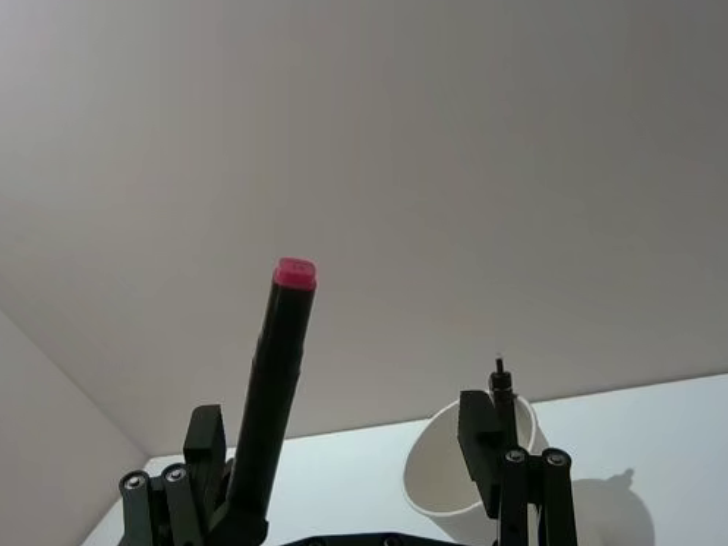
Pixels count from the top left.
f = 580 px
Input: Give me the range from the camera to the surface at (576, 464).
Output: approximately 43.9 cm
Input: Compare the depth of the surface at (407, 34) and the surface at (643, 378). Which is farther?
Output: the surface at (643, 378)
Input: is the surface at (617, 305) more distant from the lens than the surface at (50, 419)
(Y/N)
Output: N
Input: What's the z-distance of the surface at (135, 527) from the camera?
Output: approximately 14.1 cm
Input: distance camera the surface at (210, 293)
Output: approximately 60.7 cm
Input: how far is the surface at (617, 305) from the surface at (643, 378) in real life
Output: approximately 7.3 cm
